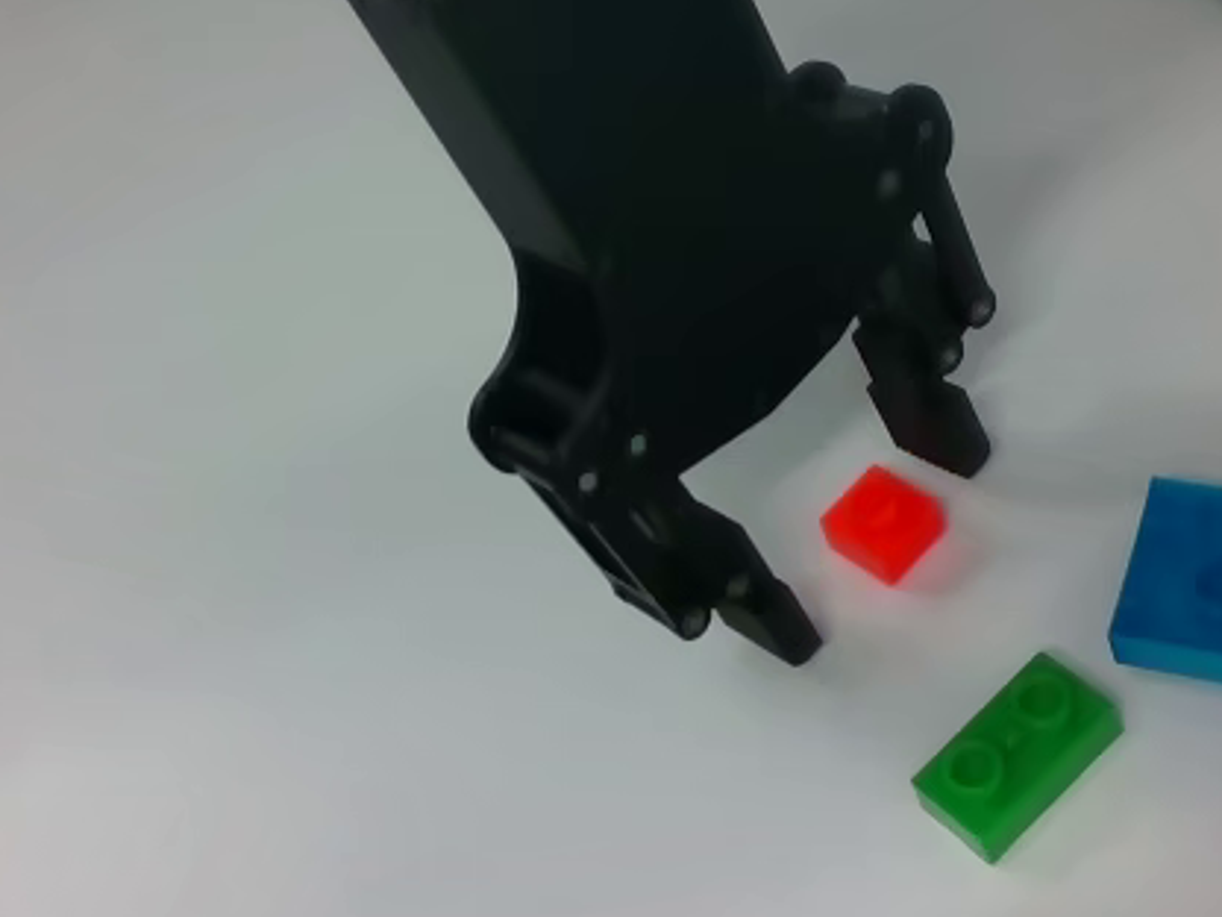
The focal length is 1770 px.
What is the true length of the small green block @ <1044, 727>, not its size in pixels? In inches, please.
1.3 inches
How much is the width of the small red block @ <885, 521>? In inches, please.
0.7 inches
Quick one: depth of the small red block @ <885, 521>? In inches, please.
12.6 inches
